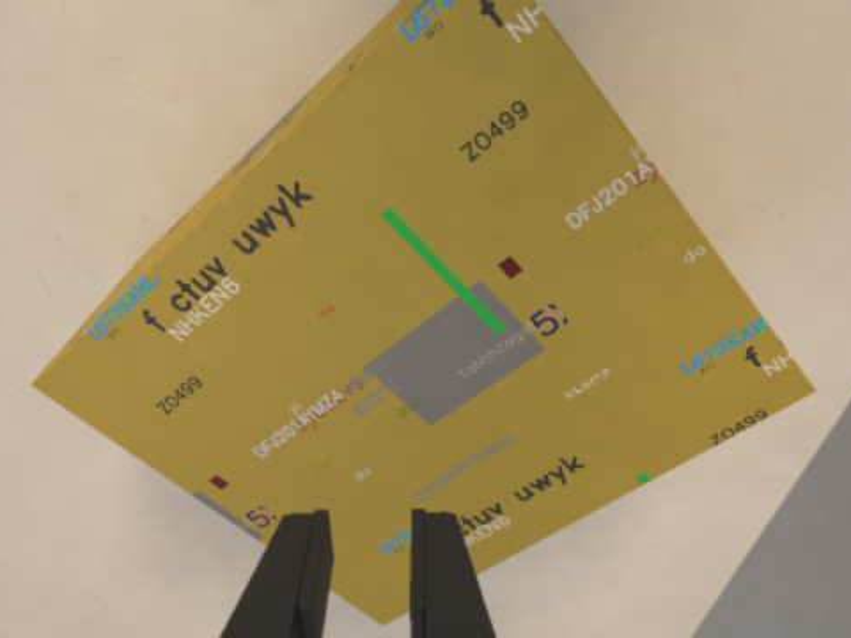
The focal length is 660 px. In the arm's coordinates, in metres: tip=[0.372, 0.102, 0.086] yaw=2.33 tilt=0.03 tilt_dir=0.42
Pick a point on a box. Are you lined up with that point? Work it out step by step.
Box: pixel (429, 311)
Spot straight below the gripper: (394, 301)
Gap right in the image ≈ 0.010 m
Gap up in the image ≈ -0.003 m
Image right, in the arm's axes = (cos(yaw), sin(yaw)) = (cos(2.33), sin(2.33)) = (-0.688, 0.725)
Image up, in the arm's axes = (-sin(yaw), cos(yaw)) = (-0.725, -0.688)
Move = gap right × image right + gap up × image up = 0.010 × (-0.688, 0.725) + (-0.003) × (-0.725, -0.688) = (-0.005, 0.009) m
New position = tip + move = (0.372, 0.102) + (-0.005, 0.009) = (0.367, 0.111) m
Distance to move = √((-0.005)² + 0.009²) = 0.010 m
Lined up (within 0.02 m)? 0.010 < 0.02, so yes
